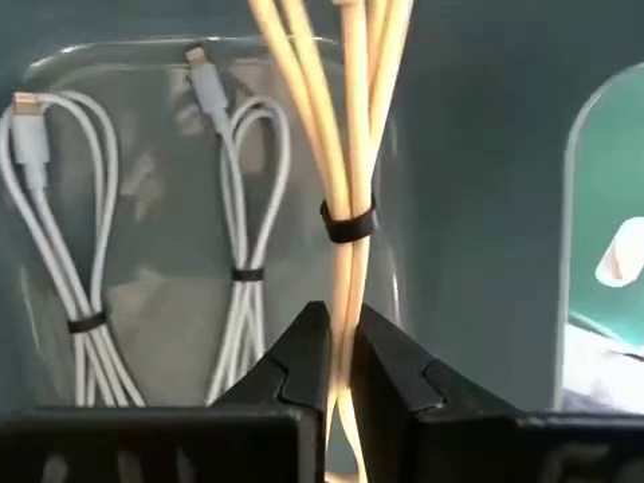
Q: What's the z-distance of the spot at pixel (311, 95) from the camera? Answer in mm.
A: About 84 mm from the camera.
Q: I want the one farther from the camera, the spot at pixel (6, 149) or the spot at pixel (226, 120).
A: The spot at pixel (226, 120) is the farther one.
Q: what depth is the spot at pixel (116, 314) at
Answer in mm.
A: Roughly 172 mm from the viewpoint.
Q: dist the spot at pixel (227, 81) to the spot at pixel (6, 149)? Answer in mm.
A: About 87 mm.
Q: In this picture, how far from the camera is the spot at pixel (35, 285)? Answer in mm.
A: I'd estimate 157 mm.
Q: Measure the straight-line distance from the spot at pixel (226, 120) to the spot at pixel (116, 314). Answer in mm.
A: About 92 mm, straight-line.
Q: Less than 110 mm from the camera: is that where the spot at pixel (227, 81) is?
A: No.
